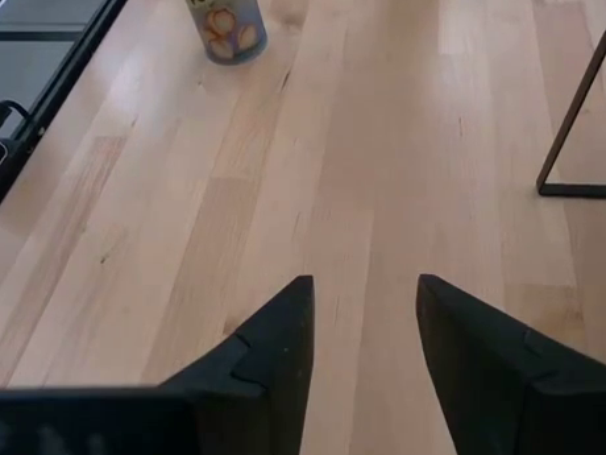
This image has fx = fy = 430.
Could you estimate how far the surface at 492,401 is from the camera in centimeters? 6.6
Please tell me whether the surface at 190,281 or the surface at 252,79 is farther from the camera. surface at 252,79
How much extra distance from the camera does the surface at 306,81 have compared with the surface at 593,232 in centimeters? 12.3
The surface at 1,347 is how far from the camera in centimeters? 32.5
